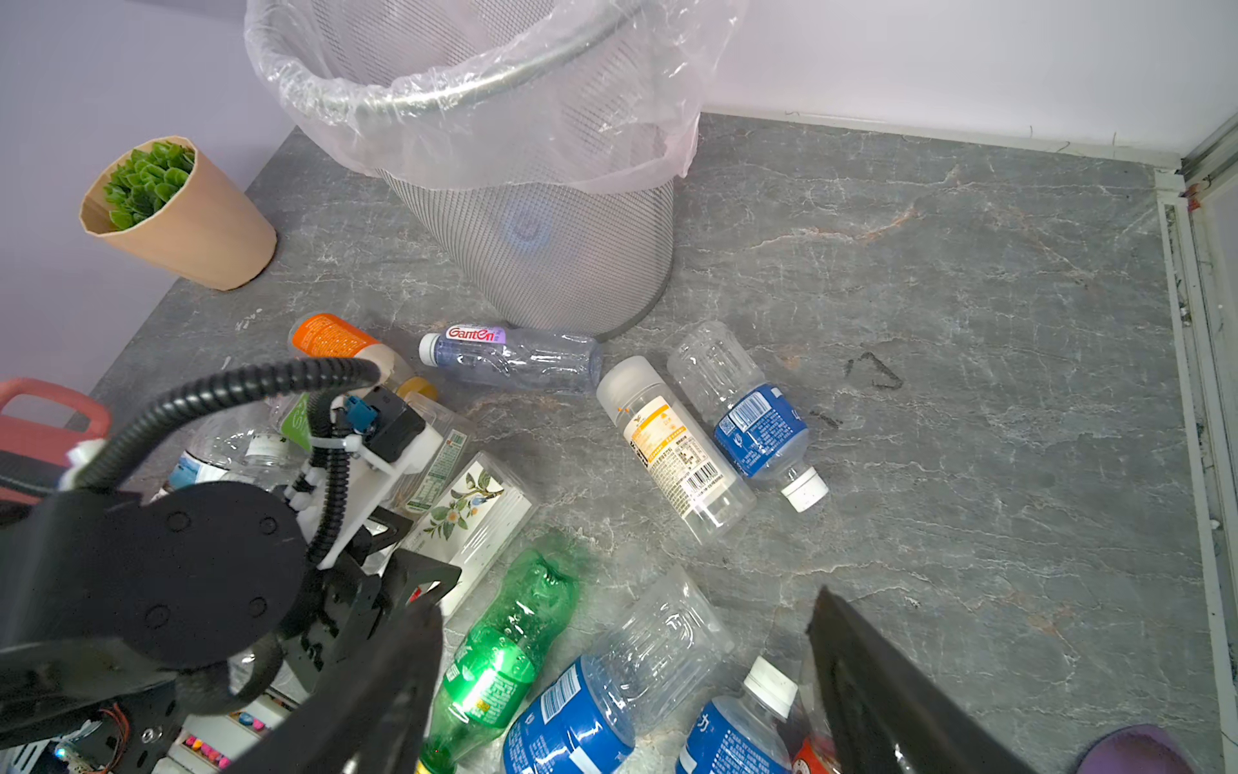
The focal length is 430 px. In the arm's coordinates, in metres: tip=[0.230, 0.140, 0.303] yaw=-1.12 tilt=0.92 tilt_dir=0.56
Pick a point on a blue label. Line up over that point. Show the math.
Blue label: at (763, 423)
Going straight down, the gripper lands at: (672, 601)
Error right in the image ≈ 0.077 m
Error up in the image ≈ 0.116 m
Image right, in the arm's axes = (cos(yaw), sin(yaw)) = (cos(-1.12), sin(-1.12)) = (0.436, -0.900)
Image up, in the arm's axes = (-sin(yaw), cos(yaw)) = (0.900, 0.436)
Move = error right * image right + error up * image up = 0.077 * (0.436, -0.900) + 0.116 * (0.900, 0.436) = (0.138, -0.019) m
Goal = tip + move = (0.230, 0.140) + (0.138, -0.019) = (0.368, 0.121) m
Distance to move = sqrt(0.138^2 + (-0.019)^2) = 0.139 m
Lined up before moving (within 0.02 m)? 0.139 >= 0.02, so no
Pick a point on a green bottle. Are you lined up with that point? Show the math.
Green bottle: at (496, 662)
Going straight down, the gripper lands at: (672, 601)
Error right in the image ≈ -0.126 m
Error up in the image ≈ -0.035 m
Image right, in the arm's axes = (cos(yaw), sin(yaw)) = (cos(-1.12), sin(-1.12)) = (0.436, -0.900)
Image up, in the arm's axes = (-sin(yaw), cos(yaw)) = (0.900, 0.436)
Move = error right * image right + error up * image up = -0.126 * (0.436, -0.900) + (-0.035) * (0.900, 0.436) = (-0.086, 0.098) m
Goal = tip + move = (0.230, 0.140) + (-0.086, 0.098) = (0.144, 0.238) m
Distance to move = sqrt((-0.086)^2 + 0.098^2) = 0.130 m
Lined up (within 0.02 m)? 0.130 >= 0.02, so no
